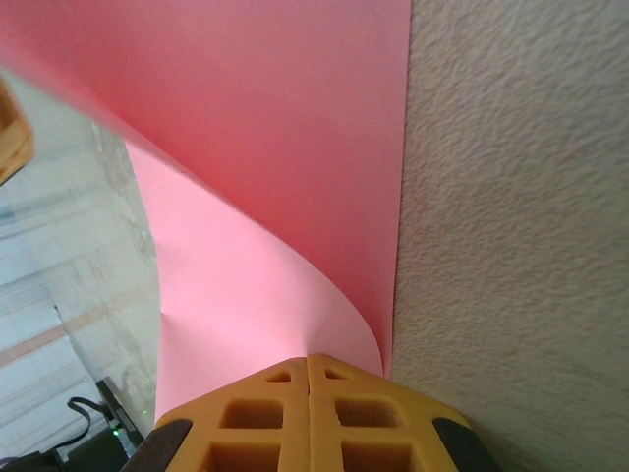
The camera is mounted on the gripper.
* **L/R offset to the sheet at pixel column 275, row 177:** 0.7 centimetres to the left
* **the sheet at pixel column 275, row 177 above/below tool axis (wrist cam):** 4.9 centimetres up
